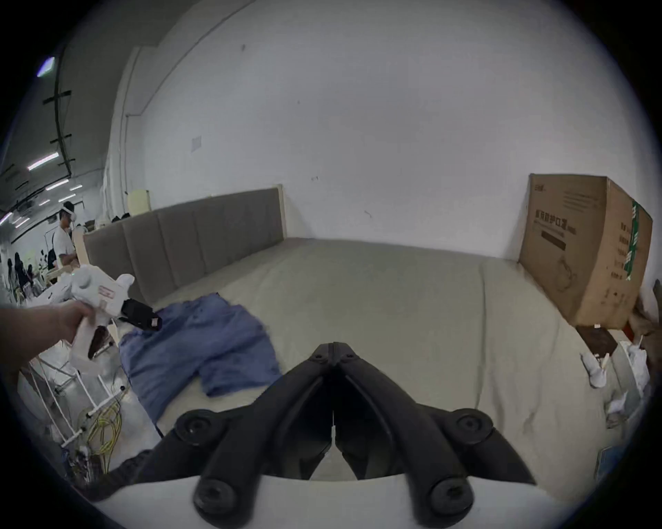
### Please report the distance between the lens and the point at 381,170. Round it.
38 inches

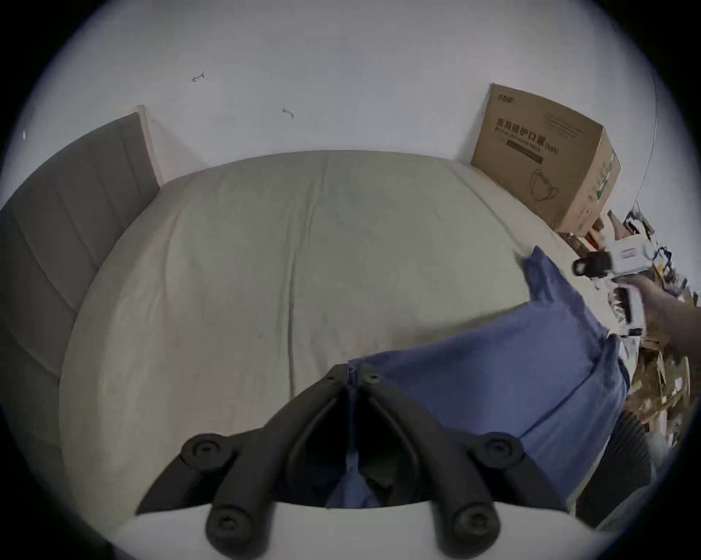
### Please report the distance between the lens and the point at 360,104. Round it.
24 inches

